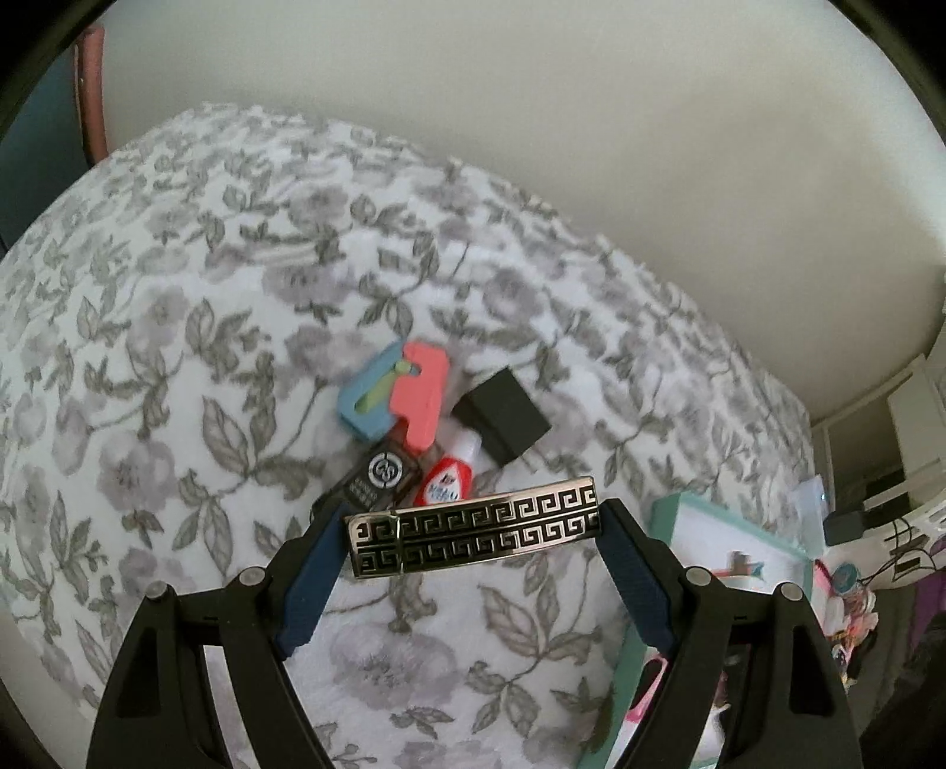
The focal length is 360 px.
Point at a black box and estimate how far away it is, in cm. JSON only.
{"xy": [502, 414], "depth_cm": 21.5}
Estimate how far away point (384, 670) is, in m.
0.16
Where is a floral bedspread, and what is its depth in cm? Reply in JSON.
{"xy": [177, 355], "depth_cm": 19.0}
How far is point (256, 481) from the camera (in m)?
0.18
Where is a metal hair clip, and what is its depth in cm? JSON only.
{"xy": [473, 535], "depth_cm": 10.3}
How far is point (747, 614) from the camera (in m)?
0.05
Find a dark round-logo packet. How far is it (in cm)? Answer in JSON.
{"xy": [378, 475], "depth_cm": 17.9}
